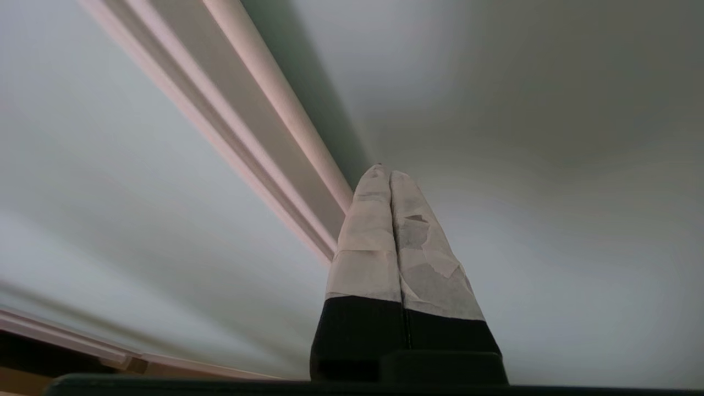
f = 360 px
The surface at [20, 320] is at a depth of 27.9 inches.
